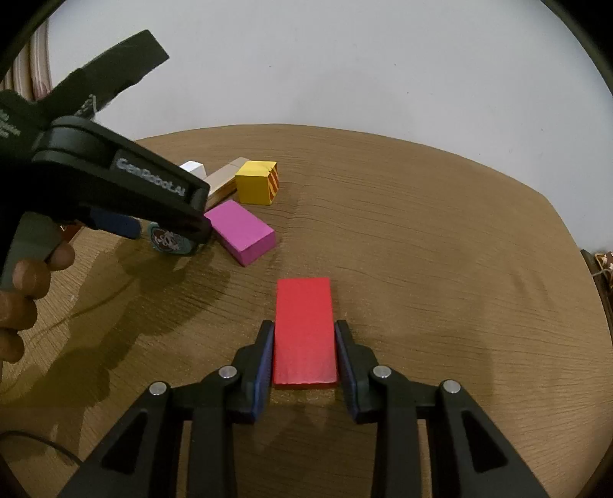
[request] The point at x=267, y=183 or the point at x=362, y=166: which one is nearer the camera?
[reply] the point at x=267, y=183
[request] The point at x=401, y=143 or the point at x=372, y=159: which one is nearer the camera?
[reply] the point at x=372, y=159
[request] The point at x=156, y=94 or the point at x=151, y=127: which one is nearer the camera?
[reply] the point at x=156, y=94
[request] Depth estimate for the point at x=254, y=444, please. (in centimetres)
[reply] 9 cm
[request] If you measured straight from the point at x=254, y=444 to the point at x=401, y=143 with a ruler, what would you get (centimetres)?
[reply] 40 cm
